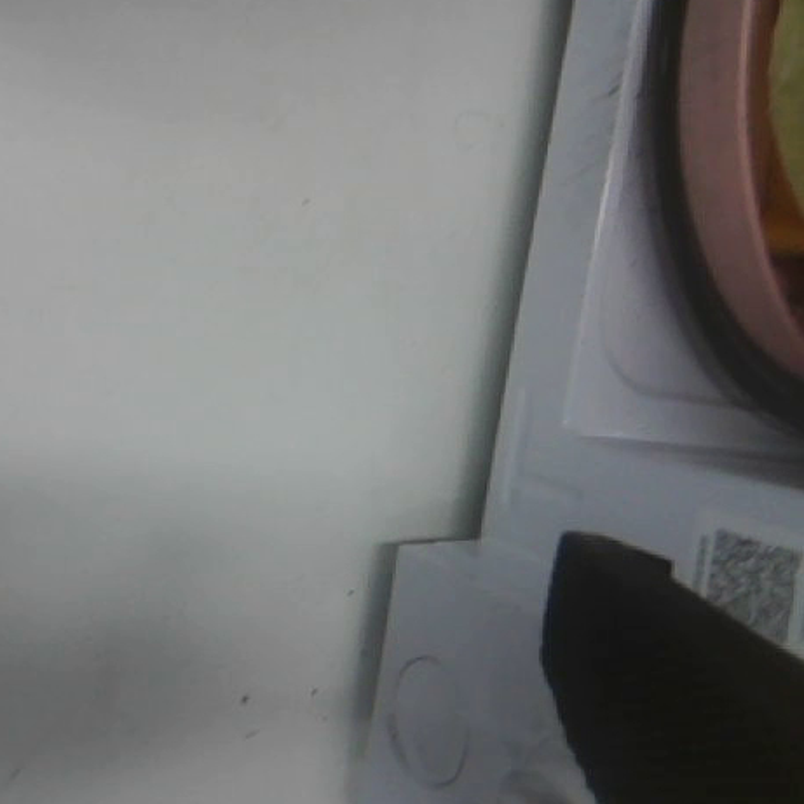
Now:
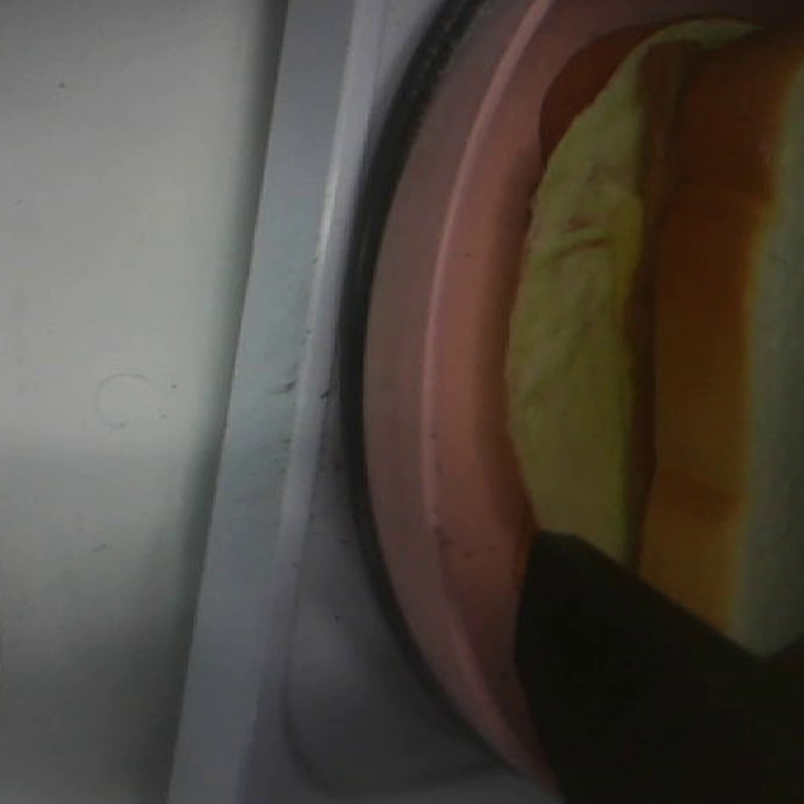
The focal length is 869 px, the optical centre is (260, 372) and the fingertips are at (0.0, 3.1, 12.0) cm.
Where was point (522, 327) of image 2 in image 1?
[782, 36]
